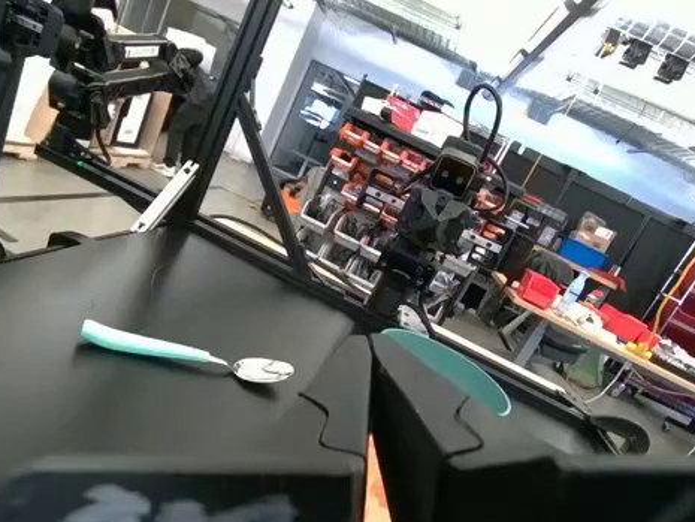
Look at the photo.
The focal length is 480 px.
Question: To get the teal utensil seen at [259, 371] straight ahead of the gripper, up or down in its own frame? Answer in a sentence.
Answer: In the gripper frame, the vertical direction toward the teal utensil seen at [259, 371] is down.

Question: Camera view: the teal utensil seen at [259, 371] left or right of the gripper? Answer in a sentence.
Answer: Compared with the jaws, the teal utensil seen at [259, 371] is off to the left.

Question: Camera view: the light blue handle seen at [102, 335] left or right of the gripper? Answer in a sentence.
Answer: Compared with the jaws, the light blue handle seen at [102, 335] is off to the left.

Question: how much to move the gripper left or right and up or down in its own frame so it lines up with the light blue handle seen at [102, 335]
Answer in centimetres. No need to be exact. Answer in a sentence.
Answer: To line the gripper up with the light blue handle seen at [102, 335] in its own frame, it should move 19 cm left and 13 cm down.

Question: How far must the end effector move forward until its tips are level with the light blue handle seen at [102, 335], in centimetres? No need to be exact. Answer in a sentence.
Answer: In the gripper's forward direction, the gap from the tips to the light blue handle seen at [102, 335] measures 26 cm.

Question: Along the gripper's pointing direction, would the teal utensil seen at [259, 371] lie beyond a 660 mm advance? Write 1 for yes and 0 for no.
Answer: 0

